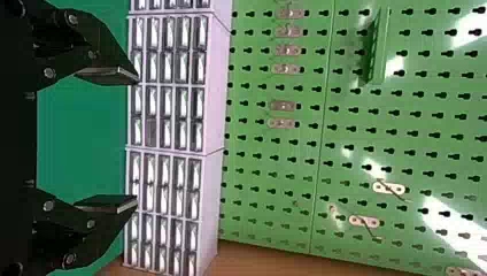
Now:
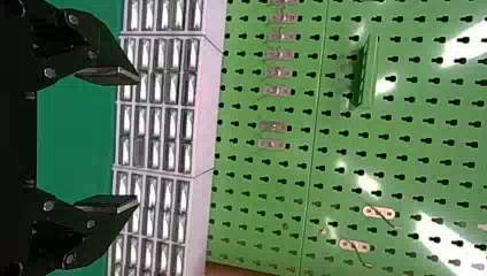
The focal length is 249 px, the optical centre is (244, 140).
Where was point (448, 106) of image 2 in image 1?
[461, 79]
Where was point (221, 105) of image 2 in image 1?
[229, 85]
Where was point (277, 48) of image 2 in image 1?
[286, 26]
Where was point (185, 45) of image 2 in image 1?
[194, 22]
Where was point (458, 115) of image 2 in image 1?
[471, 89]
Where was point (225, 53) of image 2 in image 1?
[233, 32]
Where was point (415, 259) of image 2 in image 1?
[424, 233]
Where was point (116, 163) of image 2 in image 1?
[129, 144]
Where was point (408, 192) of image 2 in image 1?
[418, 167]
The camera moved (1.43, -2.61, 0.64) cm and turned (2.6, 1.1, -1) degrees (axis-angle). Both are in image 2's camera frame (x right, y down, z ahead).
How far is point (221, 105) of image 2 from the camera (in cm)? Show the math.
Match in image 1: (229, 85)
Lens distortion: small
Corrected for the turn = (229, 85) rotated by (-2.6, -1.1, 1) degrees = (225, 96)
Shift in y = 96 - 105 = -9 px, too small to triangulate
Depth ≈ 74.6 cm
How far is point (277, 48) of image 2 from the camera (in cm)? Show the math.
Match in image 1: (286, 26)
Lens distortion: small
Corrected for the turn = (286, 26) rotated by (-2.6, -1.1, 1) degrees = (282, 40)
Shift in y = 40 - 48 = -8 px, too small to triangulate
Depth ≈ 68.5 cm
